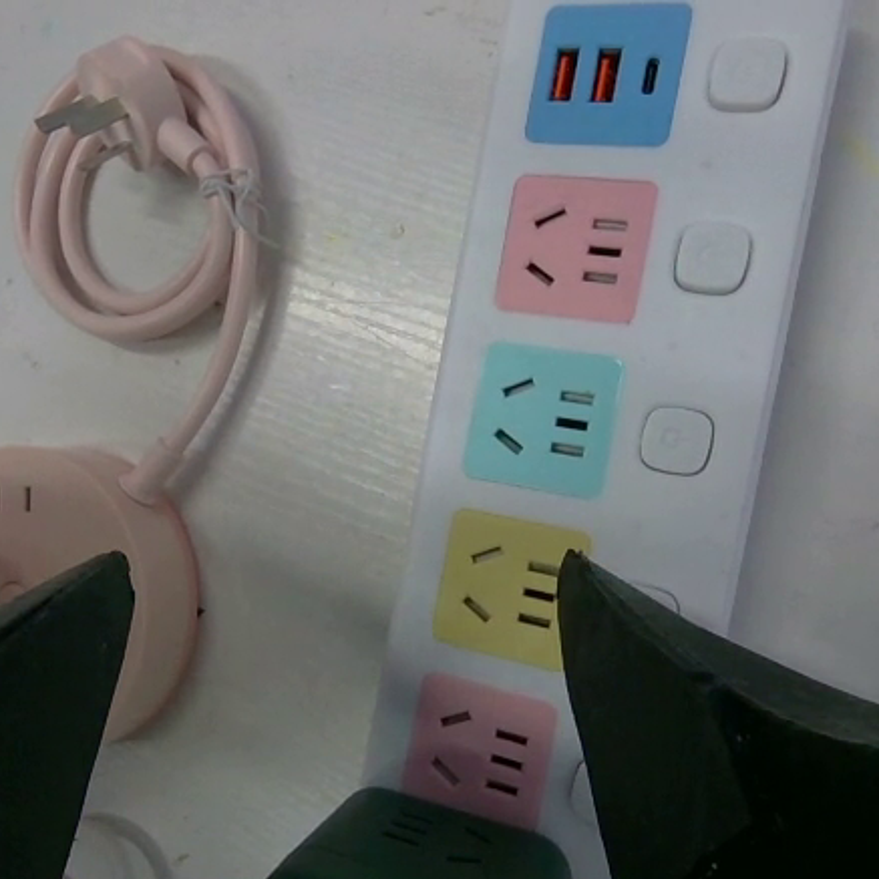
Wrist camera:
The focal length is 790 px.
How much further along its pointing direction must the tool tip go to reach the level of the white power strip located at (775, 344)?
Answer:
5.4 centimetres
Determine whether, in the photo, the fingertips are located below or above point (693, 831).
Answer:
above
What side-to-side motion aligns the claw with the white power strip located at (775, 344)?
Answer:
9.5 centimetres right
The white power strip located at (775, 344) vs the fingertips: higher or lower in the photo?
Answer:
higher
